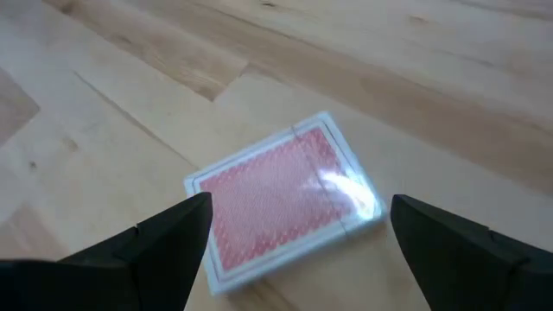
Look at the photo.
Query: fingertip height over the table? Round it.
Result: 5 cm
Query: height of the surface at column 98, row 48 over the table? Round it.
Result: 0 cm
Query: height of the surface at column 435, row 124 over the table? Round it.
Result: 0 cm
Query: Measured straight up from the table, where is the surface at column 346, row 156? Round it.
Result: 2 cm
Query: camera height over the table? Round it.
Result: 15 cm
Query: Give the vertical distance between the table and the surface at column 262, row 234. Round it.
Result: 2 cm
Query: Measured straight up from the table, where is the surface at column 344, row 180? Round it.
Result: 2 cm
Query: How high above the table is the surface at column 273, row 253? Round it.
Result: 2 cm
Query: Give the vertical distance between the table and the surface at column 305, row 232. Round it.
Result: 2 cm
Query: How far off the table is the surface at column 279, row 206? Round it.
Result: 2 cm
